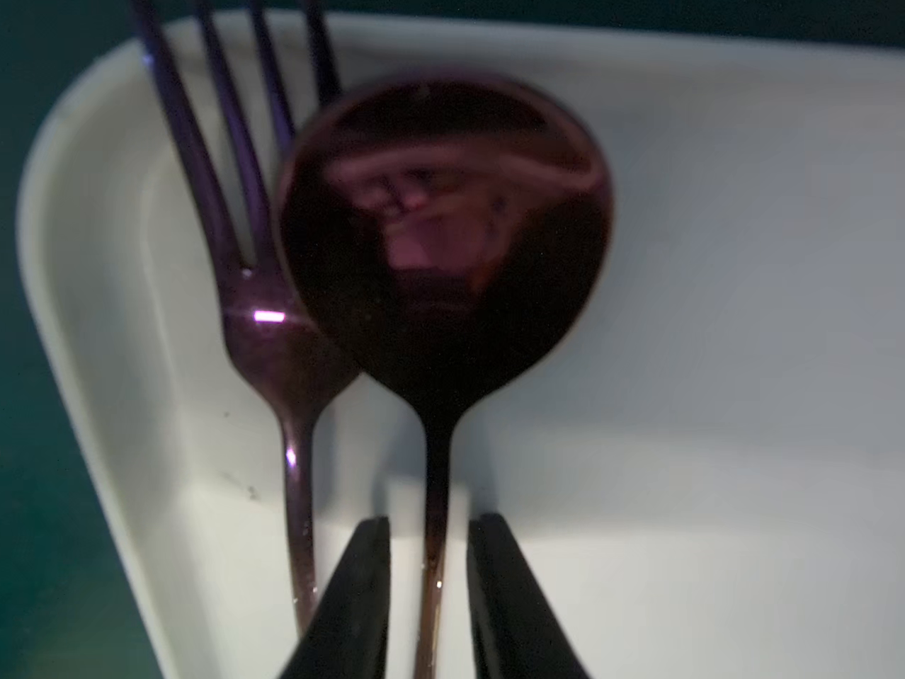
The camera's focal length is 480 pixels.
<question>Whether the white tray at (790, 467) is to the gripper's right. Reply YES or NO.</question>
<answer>YES.</answer>
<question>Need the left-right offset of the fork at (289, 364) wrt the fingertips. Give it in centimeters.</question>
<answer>My estimate is 2.5 centimeters left.</answer>
